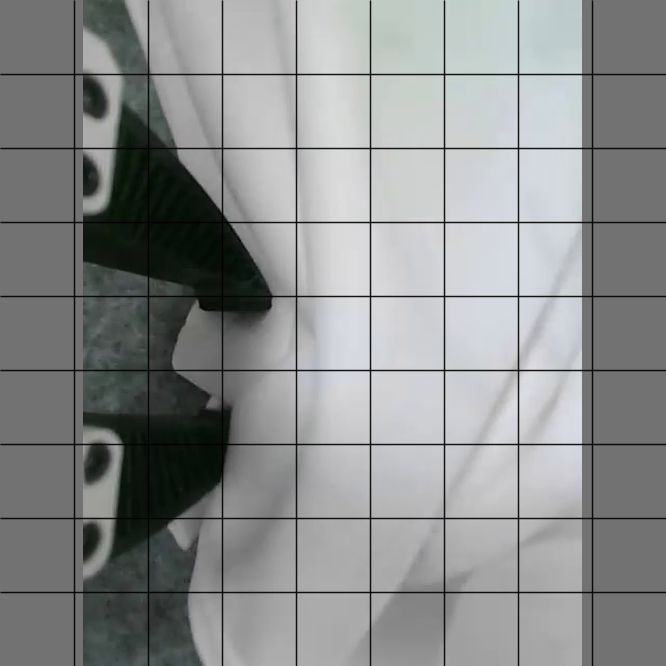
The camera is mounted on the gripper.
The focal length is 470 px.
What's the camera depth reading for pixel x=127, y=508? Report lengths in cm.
That's 9.6 centimeters.

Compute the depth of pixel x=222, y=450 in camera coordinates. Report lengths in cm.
That's 13.1 centimeters.

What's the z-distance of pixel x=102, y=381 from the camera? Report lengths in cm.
That's 12.8 centimeters.

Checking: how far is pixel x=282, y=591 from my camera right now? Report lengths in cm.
It's 13.2 centimeters away.

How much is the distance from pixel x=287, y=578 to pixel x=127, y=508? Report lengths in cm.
They're about 5.6 centimeters apart.

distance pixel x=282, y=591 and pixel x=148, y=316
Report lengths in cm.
They're about 8.4 centimeters apart.

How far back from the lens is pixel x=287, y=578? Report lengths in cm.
Its depth is about 13.2 centimeters.

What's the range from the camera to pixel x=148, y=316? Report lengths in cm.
Around 12.4 centimeters.

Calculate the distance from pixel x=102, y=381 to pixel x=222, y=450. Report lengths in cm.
The distance is about 3.8 centimeters.

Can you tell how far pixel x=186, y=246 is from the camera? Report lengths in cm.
Maybe 11.2 centimeters.

